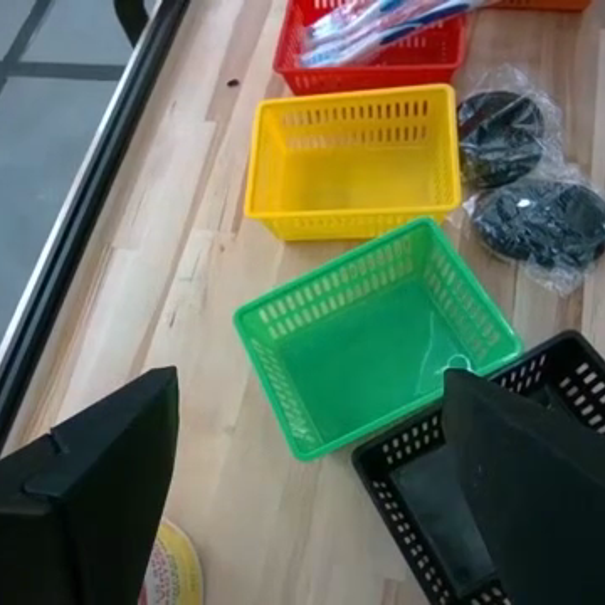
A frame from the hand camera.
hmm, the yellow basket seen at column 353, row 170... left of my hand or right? right
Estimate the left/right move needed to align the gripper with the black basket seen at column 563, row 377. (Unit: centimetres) 18 right
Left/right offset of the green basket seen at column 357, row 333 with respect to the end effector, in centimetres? 6 right
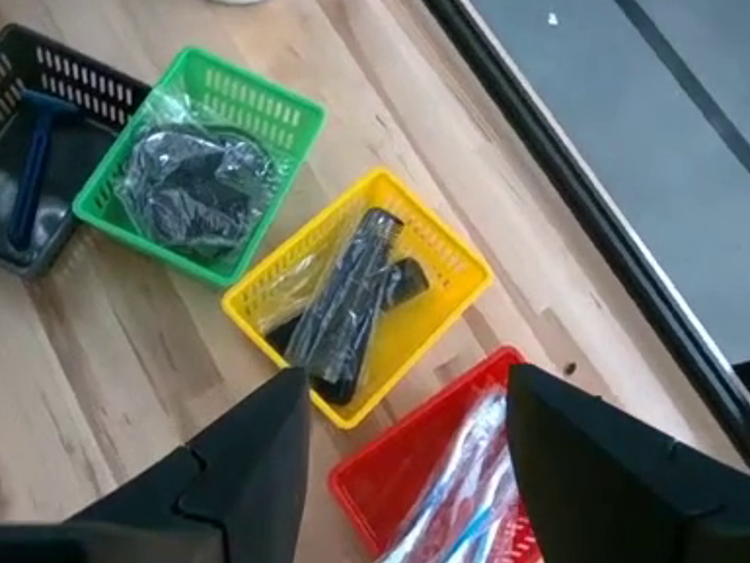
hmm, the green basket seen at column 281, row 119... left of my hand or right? left
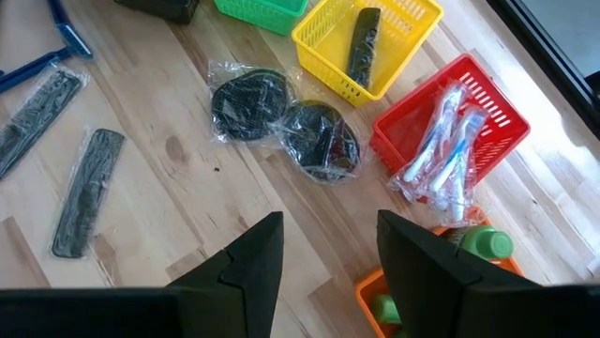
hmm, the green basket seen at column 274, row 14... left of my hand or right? left
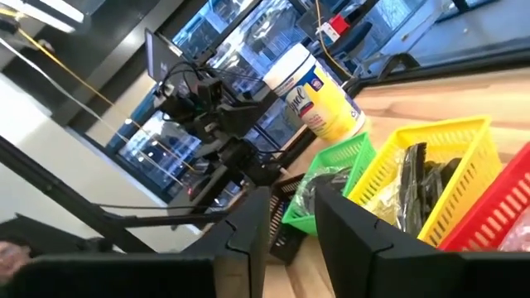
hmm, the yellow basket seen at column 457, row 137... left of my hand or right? right
